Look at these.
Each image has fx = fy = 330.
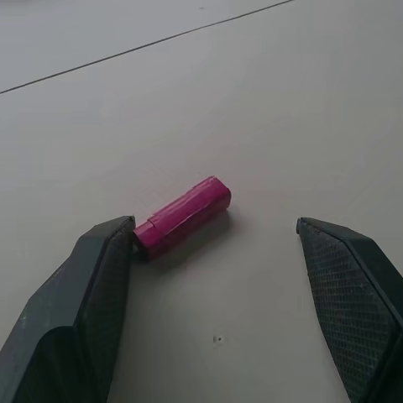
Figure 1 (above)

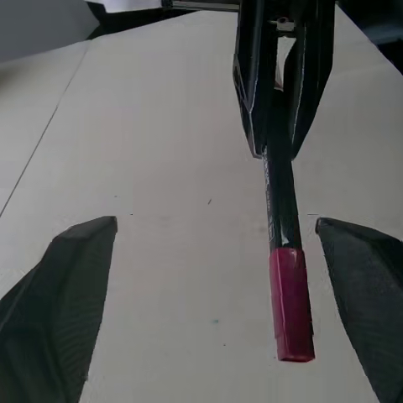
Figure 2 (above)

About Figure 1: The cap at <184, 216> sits 10 centimetres from the camera.
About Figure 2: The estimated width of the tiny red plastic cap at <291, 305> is 1 centimetre.
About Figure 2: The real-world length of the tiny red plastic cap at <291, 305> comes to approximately 3 centimetres.
